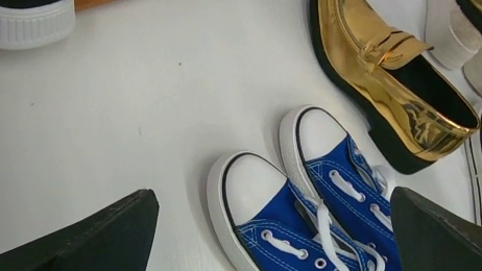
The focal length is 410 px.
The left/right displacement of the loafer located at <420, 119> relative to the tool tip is 0.16 meters to the right.
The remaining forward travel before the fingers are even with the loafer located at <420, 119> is 0.23 meters.
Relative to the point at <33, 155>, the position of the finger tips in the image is lower.
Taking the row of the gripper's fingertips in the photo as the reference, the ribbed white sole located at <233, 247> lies below it.
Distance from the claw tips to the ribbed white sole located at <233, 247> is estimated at 0.20 meters.
